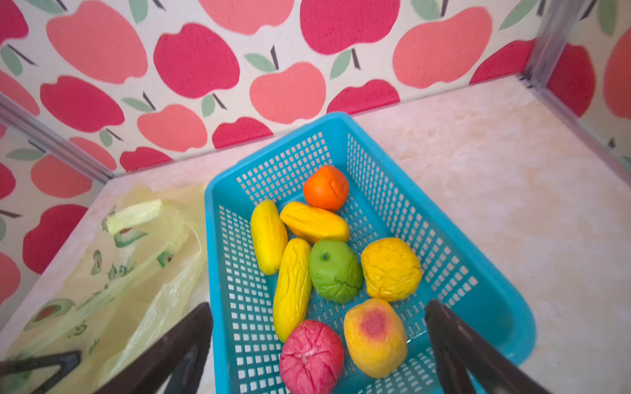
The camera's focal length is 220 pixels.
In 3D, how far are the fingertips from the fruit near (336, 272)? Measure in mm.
173 mm
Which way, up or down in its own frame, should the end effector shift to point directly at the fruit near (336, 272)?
down
